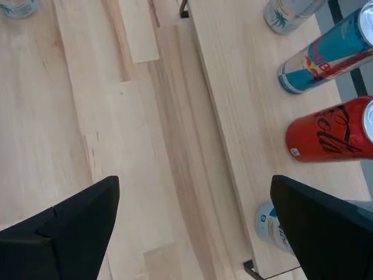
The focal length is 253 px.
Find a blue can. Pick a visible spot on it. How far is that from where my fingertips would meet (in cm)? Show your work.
Where the fingertips would meet: at (198, 184), depth ~ 10.9 cm
Blue can: at (339, 43), depth ~ 25.6 cm
Ahead = object depth - fingertip depth = 25.6 - 10.9 = 14.7 cm
Right of the fingertips ~ 15.9 cm
Down from the fingertips ~ -11.9 cm
Straight-line distance = sqrt(ahead**2 + right**2 + down**2) = sqrt(14.7**2 + 15.9**2 + (-11.9)**2) = 24.7 cm
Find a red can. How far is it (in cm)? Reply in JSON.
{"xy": [348, 127], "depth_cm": 24.5}
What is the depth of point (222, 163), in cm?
38.0
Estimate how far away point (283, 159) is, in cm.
34.9
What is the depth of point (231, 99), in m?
0.348
